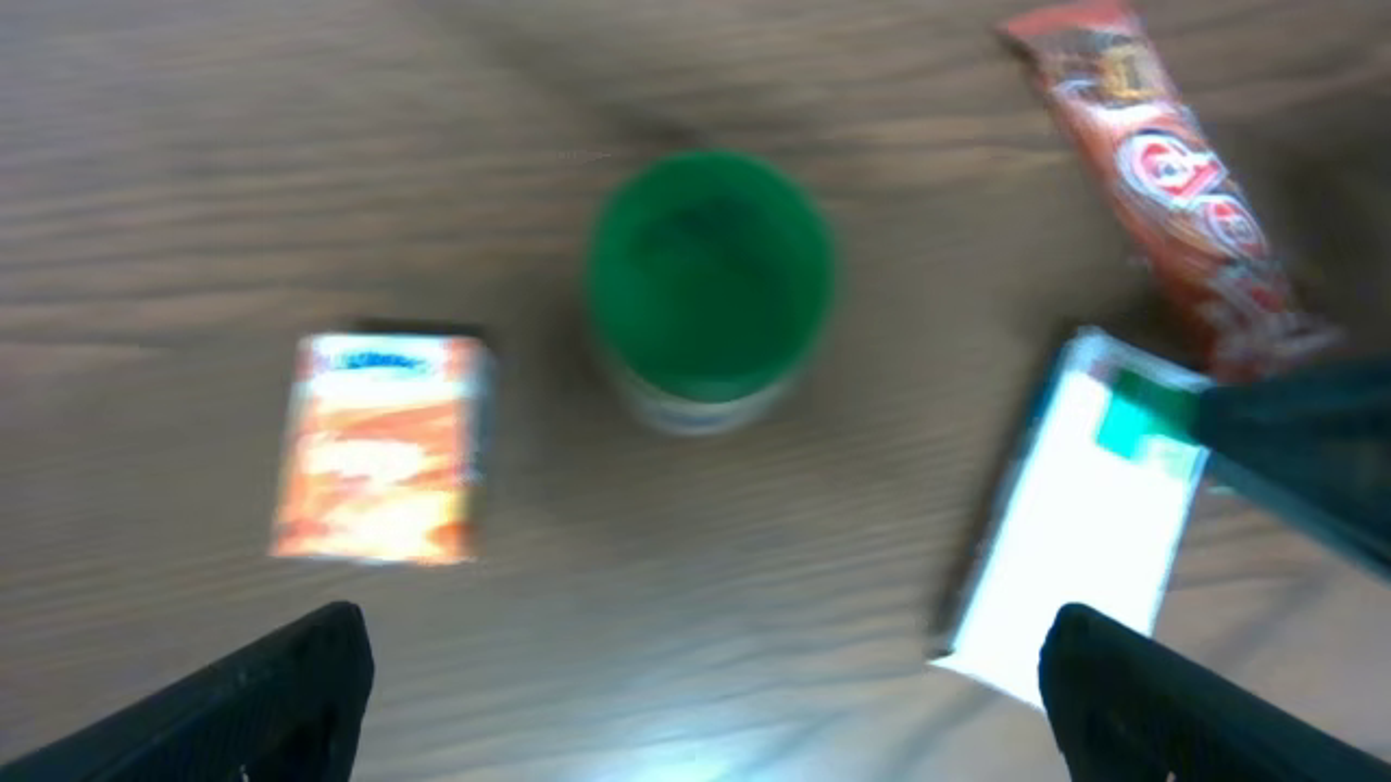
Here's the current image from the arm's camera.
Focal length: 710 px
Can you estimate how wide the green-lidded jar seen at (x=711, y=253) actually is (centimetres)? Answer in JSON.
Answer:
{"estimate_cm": 6.4}
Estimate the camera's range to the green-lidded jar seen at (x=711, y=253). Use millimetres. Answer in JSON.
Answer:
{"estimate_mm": 186}
